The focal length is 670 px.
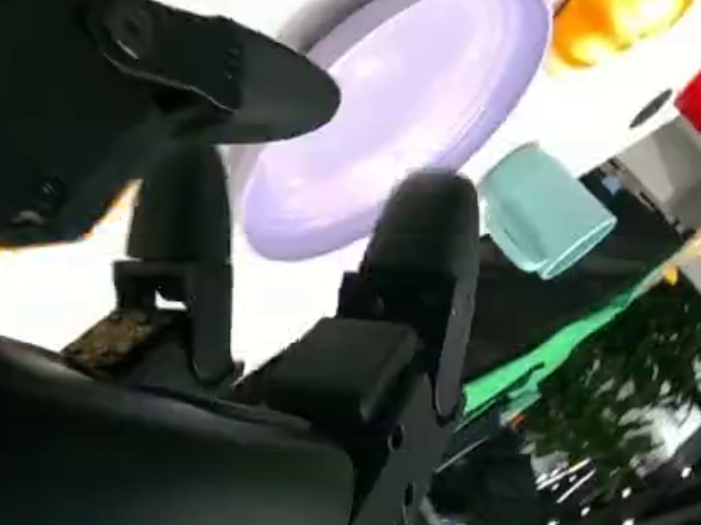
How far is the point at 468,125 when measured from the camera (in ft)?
1.373

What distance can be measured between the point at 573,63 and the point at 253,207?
22.2 centimetres

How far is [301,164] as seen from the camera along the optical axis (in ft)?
1.162

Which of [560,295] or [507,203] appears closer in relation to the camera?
[507,203]

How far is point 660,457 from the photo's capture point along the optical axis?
4151 mm

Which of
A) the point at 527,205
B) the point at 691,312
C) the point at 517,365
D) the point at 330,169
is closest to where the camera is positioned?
the point at 330,169

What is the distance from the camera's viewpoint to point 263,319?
50.0 cm

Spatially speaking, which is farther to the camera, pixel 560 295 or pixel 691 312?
pixel 691 312

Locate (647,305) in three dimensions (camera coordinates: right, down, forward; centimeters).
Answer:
(167.6, 24.6, 371.9)

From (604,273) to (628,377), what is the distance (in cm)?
305.1

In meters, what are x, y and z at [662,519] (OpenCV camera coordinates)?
(2.032, 1.674, 4.202)

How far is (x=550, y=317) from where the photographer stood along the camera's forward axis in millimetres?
1074

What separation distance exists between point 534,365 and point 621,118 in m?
0.584

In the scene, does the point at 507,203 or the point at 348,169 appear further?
the point at 507,203

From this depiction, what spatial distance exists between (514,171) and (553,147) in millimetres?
85

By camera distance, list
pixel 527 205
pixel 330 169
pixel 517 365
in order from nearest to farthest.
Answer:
1. pixel 330 169
2. pixel 527 205
3. pixel 517 365

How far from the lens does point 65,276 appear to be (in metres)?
0.309

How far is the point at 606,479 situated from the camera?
13.628 feet

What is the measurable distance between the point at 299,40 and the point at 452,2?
8.3 centimetres

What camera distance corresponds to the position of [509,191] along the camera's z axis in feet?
1.817

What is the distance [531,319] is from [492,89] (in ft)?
2.374

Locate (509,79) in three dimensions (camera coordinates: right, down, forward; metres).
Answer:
(0.092, -0.107, 0.391)

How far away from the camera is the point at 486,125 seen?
417mm
